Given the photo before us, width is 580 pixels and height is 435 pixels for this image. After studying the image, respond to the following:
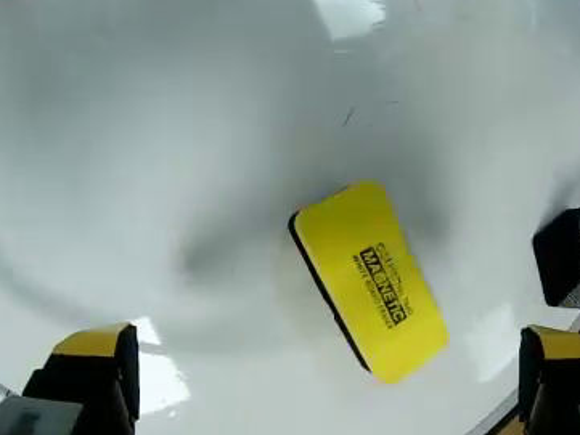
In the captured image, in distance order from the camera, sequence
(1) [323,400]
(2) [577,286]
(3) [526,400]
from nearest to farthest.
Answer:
(3) [526,400], (1) [323,400], (2) [577,286]

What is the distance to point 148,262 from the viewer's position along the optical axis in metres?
0.171

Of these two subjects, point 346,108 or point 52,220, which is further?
point 346,108

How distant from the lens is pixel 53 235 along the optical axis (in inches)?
6.32

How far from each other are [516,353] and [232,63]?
30.2 centimetres

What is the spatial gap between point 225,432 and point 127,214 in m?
0.136

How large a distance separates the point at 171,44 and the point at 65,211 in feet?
0.389

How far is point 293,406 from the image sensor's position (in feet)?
0.587

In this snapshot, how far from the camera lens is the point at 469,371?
204 millimetres

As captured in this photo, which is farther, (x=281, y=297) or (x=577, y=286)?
(x=577, y=286)

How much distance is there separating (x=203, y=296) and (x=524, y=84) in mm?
315

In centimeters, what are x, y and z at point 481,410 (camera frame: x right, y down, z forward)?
(14.2, 15.7, 20.3)

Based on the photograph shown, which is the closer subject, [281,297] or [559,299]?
[281,297]

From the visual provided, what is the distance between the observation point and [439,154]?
0.212 m

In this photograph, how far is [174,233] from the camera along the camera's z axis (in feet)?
0.576

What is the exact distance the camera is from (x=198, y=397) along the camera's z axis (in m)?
0.169

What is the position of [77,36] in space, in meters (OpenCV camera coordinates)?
(-0.147, -0.114, 0.170)

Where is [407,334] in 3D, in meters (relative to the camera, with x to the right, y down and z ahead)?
(0.063, 0.067, 0.173)

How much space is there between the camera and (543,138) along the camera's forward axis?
0.239 meters

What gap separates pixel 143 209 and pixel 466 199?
20.7 centimetres

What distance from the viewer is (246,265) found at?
182mm

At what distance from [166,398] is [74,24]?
0.242 metres

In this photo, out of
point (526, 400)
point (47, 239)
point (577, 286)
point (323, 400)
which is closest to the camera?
point (526, 400)
